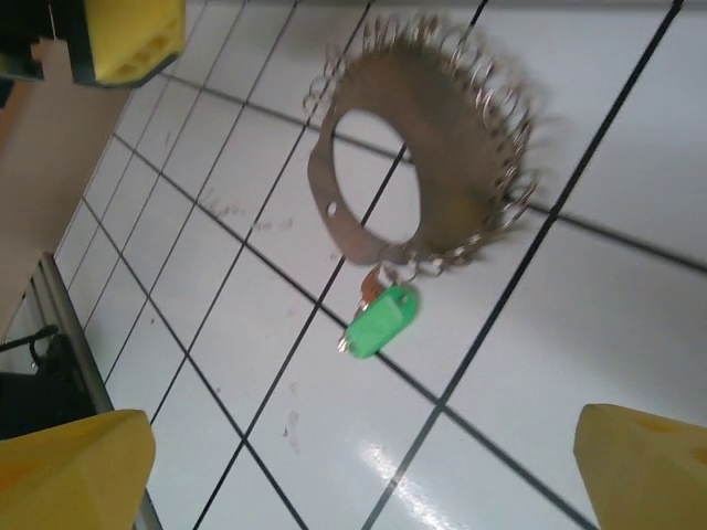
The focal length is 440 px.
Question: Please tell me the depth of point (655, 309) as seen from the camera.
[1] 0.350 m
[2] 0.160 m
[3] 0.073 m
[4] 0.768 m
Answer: [2] 0.160 m

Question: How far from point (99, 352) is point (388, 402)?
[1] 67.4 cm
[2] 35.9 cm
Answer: [2] 35.9 cm

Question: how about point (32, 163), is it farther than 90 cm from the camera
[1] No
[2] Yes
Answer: [1] No

